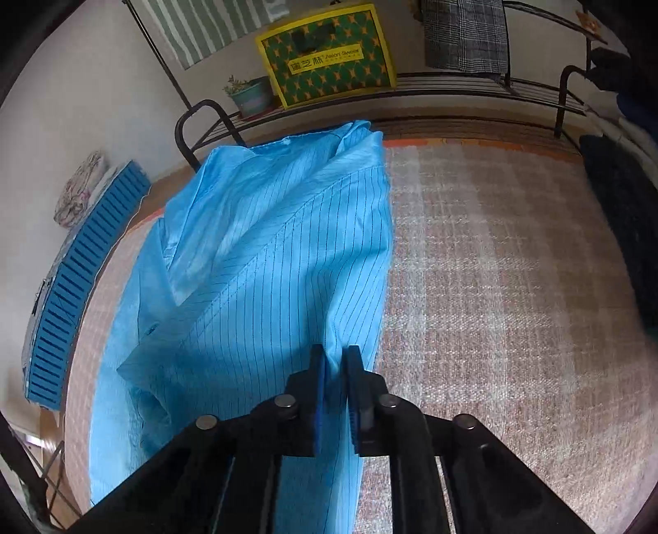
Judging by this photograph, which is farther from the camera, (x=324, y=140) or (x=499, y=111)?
(x=499, y=111)

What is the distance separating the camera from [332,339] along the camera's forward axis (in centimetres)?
10.6

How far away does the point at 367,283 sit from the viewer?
122mm

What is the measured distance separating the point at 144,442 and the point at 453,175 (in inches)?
12.56

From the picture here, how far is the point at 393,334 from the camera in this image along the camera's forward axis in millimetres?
133

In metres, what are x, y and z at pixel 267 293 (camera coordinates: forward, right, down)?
(0.128, -0.033, 0.005)

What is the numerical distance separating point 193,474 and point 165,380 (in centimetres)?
10.4

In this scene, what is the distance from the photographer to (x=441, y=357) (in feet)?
0.39

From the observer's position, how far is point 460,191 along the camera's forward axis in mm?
171

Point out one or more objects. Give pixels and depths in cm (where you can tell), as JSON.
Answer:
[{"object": "jacket", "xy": [263, 263], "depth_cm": 13.3}, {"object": "yellow-green bag", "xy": [324, 53]}, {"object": "checked woven cloth", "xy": [493, 288], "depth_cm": 12.7}, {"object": "blue crate", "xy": [78, 284]}]

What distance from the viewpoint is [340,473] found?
3.22 inches

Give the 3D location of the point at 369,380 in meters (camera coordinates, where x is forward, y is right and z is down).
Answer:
(0.081, 0.013, 0.033)

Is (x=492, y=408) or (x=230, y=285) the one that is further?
(x=230, y=285)

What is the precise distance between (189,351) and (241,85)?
0.84 metres

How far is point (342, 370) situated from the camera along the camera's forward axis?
0.10 m

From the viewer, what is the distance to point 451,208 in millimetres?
165

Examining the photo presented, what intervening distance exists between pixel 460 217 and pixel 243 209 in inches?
6.48

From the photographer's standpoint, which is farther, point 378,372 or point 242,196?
point 242,196
